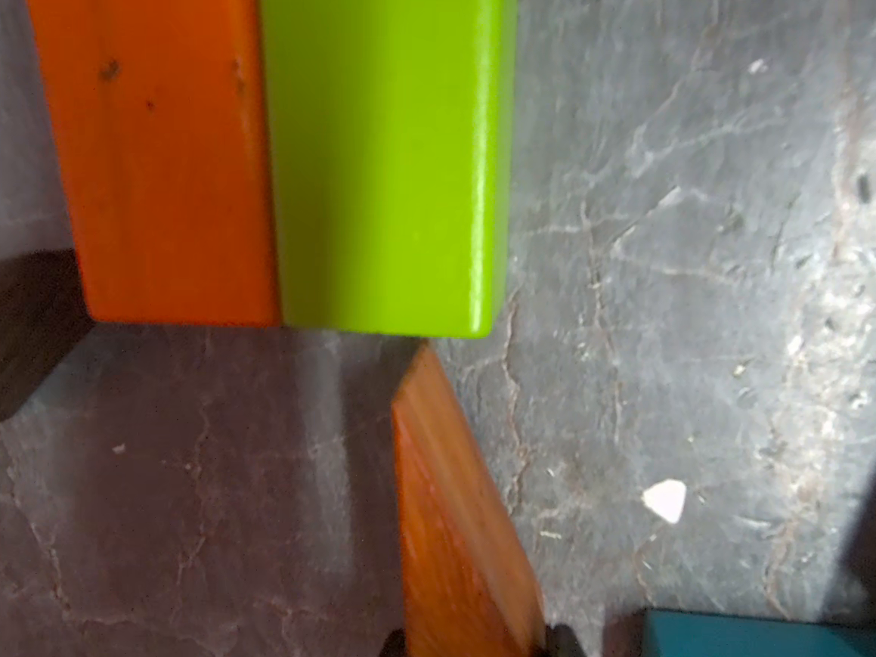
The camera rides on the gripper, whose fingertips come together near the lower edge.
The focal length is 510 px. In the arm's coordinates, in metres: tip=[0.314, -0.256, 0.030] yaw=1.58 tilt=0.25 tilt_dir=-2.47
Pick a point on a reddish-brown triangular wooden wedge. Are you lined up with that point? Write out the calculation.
Reddish-brown triangular wooden wedge: pixel (472, 590)
Spot straight below the gripper: (479, 654)
Error right in the picture ~ 0.001 m
Error up in the picture ~ 0.023 m
Picture right, in the arm's axes = (cos(yaw), sin(yaw)) = (cos(1.58), sin(1.58)) = (-0.009, 1.000)
Picture up, in the arm's axes = (-sin(yaw), cos(yaw)) = (-1.000, -0.009)
Move = error right * picture right + error up * picture up = 0.001 * (-0.009, 1.000) + 0.023 * (-1.000, -0.009) = (-0.023, 0.001) m
Target = tip + move = (0.314, -0.256) + (-0.023, 0.001) = (0.291, -0.255) m
Distance to move = sqrt((-0.023)**2 + 0.001**2) = 0.023 m
Lined up (within 0.02 m)? 0.023 >= 0.02, so no
